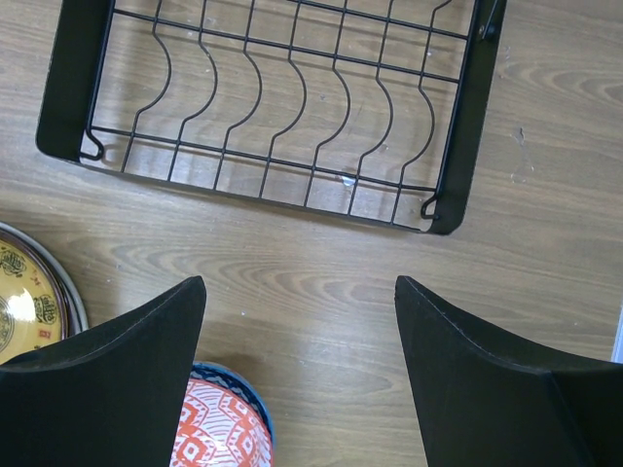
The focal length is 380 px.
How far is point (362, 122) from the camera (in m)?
0.33
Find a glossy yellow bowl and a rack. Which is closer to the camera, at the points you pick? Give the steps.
Glossy yellow bowl: at (33, 301), depth ≈ 28.1 cm
Rack: at (343, 107), depth ≈ 32.3 cm
Depths: 28.1 < 32.3
Closer to the camera: glossy yellow bowl
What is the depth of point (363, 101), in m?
0.32
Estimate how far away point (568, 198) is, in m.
0.34
